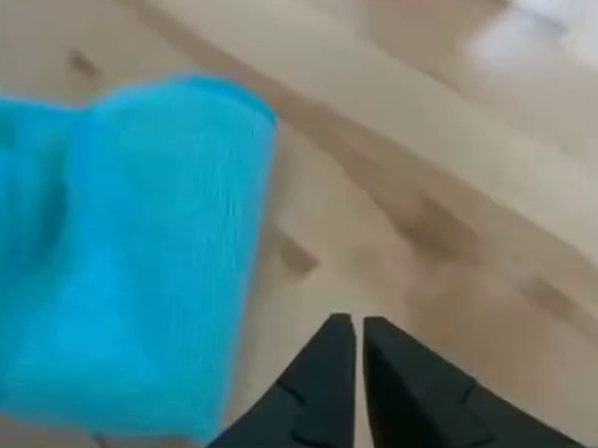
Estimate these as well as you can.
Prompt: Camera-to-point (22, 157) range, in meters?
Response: Roughly 0.176 meters.

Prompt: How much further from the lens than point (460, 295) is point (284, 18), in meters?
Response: Depth difference is 0.081 meters.

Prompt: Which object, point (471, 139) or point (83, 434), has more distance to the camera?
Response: Point (471, 139) is further away.

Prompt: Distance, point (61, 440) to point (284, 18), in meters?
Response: The distance is about 0.191 meters.

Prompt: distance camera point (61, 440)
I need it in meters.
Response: Around 0.161 meters.

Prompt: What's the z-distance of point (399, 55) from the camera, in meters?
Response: 0.224 meters from the camera.

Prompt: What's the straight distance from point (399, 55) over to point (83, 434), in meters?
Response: It comes to 0.183 meters.

